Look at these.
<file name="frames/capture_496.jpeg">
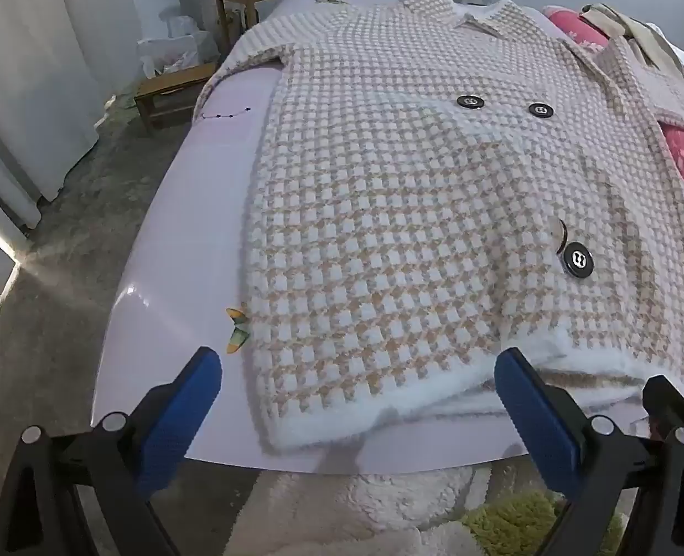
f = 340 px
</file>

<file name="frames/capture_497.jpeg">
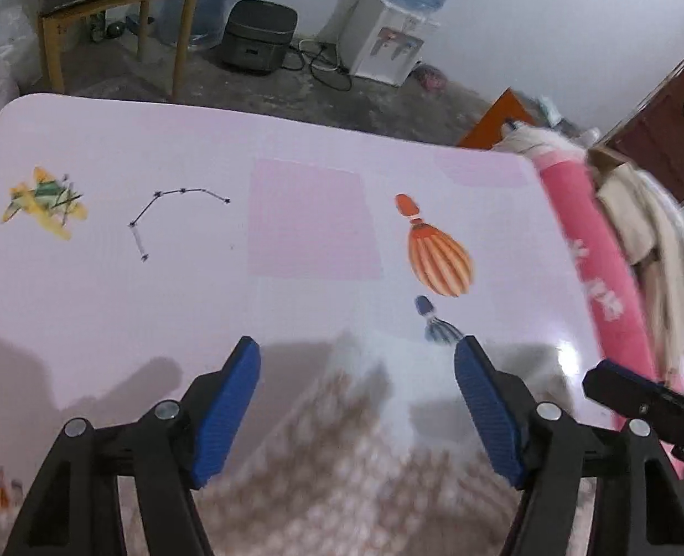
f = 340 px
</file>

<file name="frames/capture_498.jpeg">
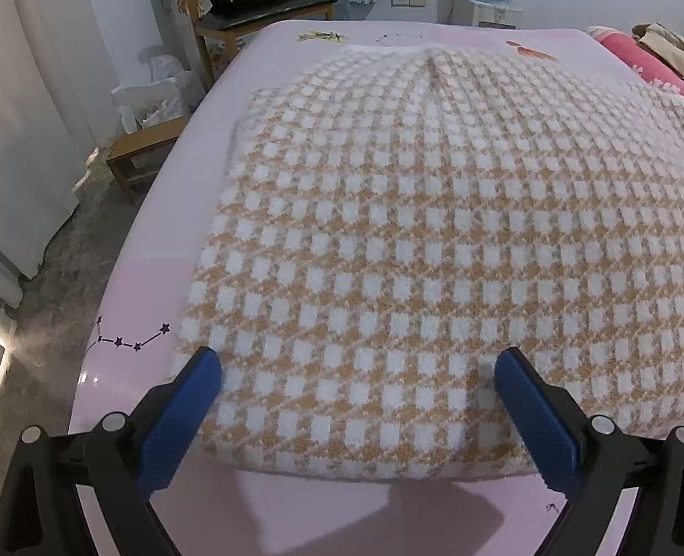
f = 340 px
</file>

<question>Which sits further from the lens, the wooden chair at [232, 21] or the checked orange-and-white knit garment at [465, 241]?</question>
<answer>The wooden chair.</answer>
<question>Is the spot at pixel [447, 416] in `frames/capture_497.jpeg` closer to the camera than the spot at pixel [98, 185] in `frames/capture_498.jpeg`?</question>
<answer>Yes.</answer>
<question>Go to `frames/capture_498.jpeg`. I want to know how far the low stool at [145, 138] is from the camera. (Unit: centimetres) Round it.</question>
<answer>82 cm.</answer>
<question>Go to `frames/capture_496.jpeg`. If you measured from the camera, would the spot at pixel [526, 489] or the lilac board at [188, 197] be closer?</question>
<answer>The spot at pixel [526, 489].</answer>
